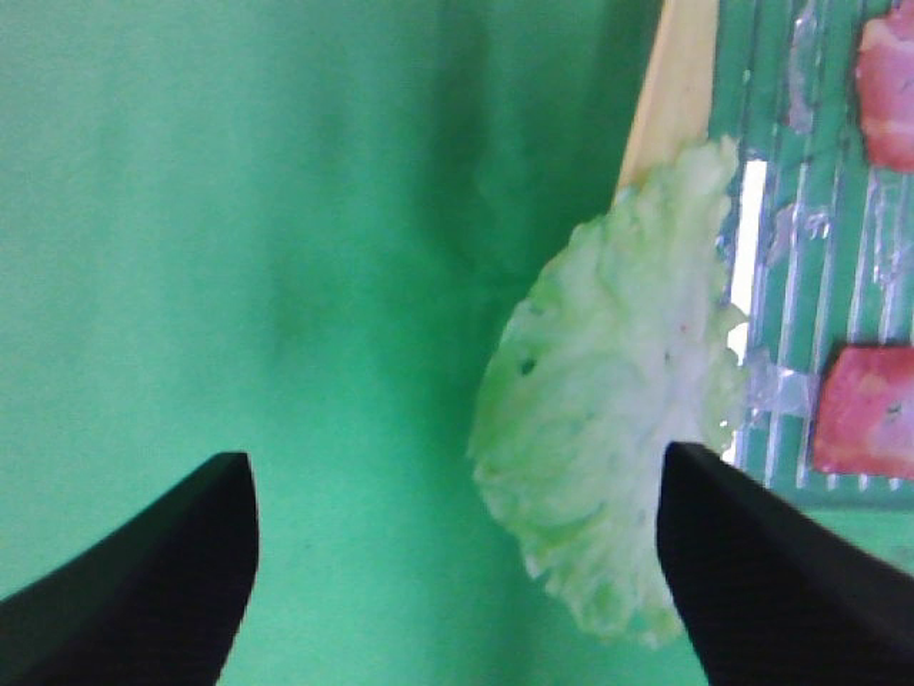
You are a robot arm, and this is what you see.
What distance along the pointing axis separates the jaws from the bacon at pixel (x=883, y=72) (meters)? 0.124 m
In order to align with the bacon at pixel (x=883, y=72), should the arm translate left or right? Right
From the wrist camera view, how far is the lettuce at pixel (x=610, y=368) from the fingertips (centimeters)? 5.3 cm
